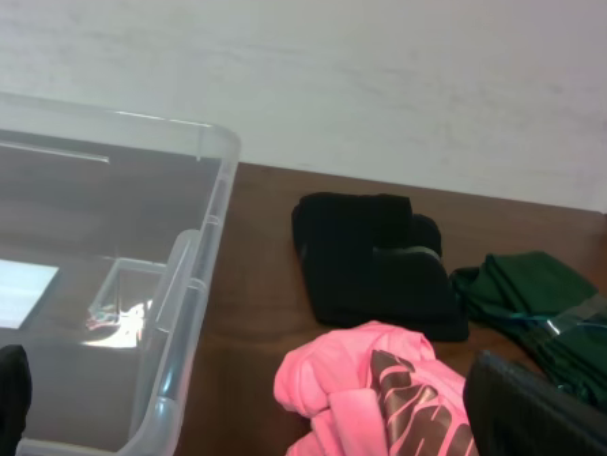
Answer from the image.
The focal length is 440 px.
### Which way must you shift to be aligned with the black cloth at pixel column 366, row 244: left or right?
right

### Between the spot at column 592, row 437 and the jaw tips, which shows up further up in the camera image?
the jaw tips

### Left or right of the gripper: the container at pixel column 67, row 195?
left

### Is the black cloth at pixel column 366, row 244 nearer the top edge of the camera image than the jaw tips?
yes

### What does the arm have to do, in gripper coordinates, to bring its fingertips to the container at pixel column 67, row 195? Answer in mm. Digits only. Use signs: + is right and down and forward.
(-149, 59, 266)

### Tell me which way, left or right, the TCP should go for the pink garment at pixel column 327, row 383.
right

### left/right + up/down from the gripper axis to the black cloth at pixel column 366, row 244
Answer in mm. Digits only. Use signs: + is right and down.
(107, 113)

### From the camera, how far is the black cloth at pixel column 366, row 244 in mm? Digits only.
401

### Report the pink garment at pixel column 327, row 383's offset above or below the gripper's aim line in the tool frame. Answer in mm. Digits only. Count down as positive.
120

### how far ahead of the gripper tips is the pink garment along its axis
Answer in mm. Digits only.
123

